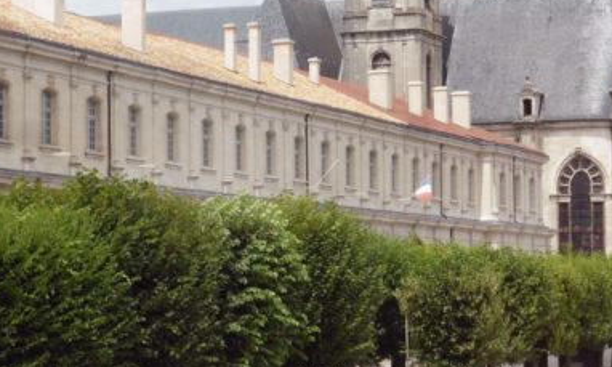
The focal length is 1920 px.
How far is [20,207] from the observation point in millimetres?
36834

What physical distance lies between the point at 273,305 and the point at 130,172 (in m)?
36.5

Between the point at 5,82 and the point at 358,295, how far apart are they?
25.1m

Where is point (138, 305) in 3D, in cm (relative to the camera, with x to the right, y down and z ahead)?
(-332, 242, 3807)

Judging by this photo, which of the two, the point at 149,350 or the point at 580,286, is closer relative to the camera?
the point at 149,350

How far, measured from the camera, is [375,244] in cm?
5476

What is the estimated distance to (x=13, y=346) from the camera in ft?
104

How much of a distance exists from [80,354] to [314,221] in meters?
17.0

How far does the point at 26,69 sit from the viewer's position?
234 feet

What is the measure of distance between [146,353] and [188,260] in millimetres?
2094

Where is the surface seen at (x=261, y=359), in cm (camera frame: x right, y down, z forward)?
(-98, 393, 4292)

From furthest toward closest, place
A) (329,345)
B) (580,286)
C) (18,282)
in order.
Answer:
(580,286) > (329,345) > (18,282)

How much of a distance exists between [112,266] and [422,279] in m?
26.3

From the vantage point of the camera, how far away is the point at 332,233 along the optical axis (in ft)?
163

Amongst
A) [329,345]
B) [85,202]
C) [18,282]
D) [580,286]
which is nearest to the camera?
[18,282]

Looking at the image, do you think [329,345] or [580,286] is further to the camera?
[580,286]

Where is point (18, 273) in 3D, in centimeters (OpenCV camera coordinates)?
(-479, 150, 3181)

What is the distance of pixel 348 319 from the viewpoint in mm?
49148

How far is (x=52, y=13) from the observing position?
256 feet

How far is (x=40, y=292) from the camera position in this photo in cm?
3206

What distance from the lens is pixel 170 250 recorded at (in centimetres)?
3835

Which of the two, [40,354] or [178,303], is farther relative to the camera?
[178,303]

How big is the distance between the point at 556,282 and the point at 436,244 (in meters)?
4.49
